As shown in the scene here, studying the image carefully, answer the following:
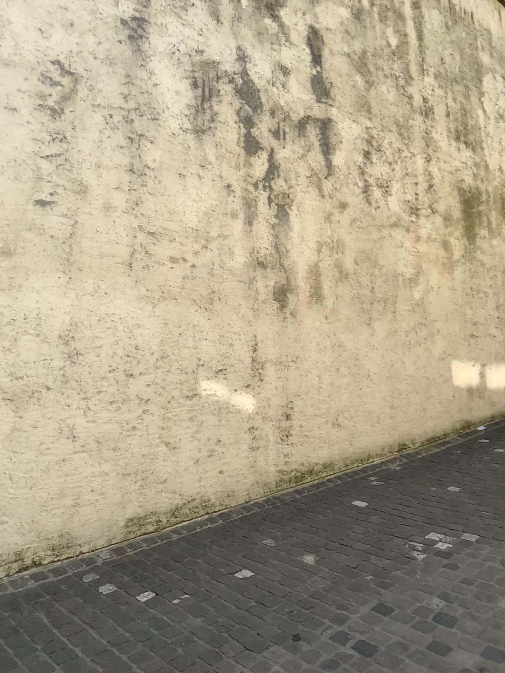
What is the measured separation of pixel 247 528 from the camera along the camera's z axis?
3.83 metres

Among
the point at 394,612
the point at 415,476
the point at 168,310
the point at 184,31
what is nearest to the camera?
the point at 394,612

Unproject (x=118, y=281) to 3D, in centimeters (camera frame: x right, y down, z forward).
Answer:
(-92, -36, 383)

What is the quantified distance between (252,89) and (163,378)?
2.64 metres

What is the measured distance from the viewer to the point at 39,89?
3613 millimetres

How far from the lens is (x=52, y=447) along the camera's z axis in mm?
3439

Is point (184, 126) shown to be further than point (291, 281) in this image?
No

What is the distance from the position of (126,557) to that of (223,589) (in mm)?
737

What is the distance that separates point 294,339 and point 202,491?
4.95 feet

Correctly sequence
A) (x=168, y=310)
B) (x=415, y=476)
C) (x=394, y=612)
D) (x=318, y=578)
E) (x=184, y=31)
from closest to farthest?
(x=394, y=612), (x=318, y=578), (x=168, y=310), (x=184, y=31), (x=415, y=476)

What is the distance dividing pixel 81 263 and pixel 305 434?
2.36 metres

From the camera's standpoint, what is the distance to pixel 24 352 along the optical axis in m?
3.39

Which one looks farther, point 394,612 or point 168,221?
point 168,221

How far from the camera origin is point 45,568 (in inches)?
131

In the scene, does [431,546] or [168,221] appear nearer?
[431,546]

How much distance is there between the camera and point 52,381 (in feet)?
11.4

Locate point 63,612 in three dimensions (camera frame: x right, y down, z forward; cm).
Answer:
(-96, 140, 282)

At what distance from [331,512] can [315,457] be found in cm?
85

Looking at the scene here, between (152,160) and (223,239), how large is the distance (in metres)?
0.80

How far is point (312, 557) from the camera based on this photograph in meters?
3.36

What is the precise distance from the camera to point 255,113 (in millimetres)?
4801

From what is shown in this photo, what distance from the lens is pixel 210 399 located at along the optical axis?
13.9ft

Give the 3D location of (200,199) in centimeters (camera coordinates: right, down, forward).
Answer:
(-41, -104, 432)
